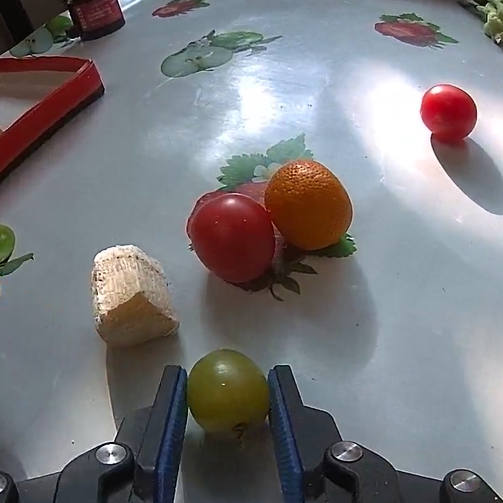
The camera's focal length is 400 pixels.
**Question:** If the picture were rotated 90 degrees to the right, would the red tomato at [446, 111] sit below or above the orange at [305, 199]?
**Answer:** Below.

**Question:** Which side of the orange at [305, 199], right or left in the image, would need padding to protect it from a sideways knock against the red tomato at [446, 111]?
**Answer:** Right.

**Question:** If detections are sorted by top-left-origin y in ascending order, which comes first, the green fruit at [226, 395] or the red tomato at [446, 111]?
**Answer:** The red tomato.

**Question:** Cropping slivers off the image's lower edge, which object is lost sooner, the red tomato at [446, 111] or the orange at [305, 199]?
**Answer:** The orange.

